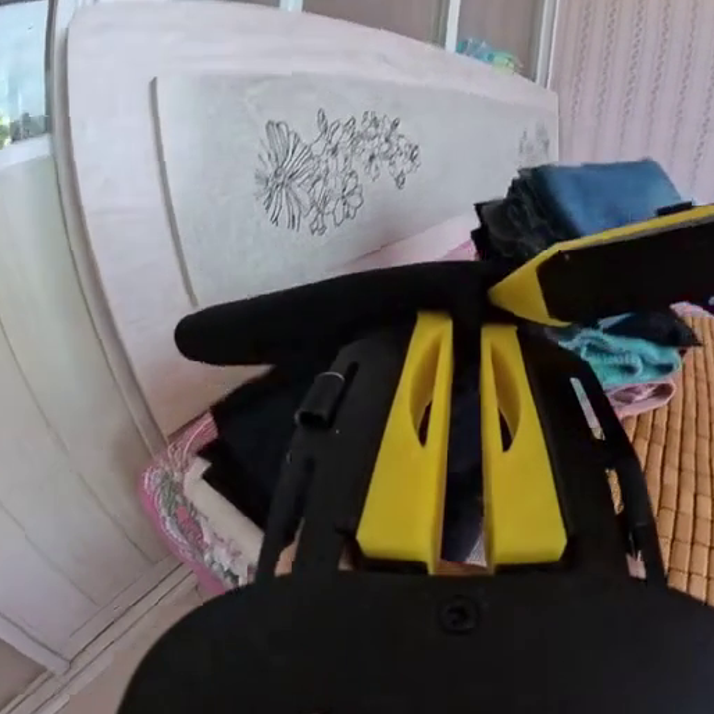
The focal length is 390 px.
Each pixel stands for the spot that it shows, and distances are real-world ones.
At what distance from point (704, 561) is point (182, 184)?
98.5cm

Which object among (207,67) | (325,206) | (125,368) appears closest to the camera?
(207,67)

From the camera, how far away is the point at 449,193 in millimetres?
1170

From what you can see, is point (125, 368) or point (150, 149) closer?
point (150, 149)

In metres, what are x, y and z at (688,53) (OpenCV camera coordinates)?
(1.715, -1.694, 1.170)

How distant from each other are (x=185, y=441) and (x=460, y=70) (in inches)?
51.40

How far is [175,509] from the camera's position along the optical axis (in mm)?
640

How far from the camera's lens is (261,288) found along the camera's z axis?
0.78 meters

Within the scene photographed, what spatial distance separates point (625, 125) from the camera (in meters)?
1.68

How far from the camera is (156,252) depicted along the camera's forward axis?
24.18 inches

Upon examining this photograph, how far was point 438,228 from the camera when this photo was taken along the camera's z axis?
117.9cm

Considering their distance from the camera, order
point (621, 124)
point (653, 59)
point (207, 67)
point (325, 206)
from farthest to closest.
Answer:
1. point (621, 124)
2. point (653, 59)
3. point (325, 206)
4. point (207, 67)

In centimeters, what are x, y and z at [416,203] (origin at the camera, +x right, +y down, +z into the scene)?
(15.6, -43.9, 106.1)

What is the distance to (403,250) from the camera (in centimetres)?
107.3

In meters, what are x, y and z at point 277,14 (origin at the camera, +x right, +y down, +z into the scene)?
(-0.203, -0.622, 0.570)

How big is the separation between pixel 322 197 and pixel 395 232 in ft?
0.92

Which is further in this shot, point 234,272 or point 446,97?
point 446,97

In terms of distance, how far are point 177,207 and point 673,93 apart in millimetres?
2513

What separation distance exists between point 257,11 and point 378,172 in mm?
481

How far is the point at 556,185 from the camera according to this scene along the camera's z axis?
0.53 meters

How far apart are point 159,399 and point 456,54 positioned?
127.0 cm

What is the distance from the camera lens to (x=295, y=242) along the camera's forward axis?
31.52 inches

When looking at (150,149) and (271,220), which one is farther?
(271,220)
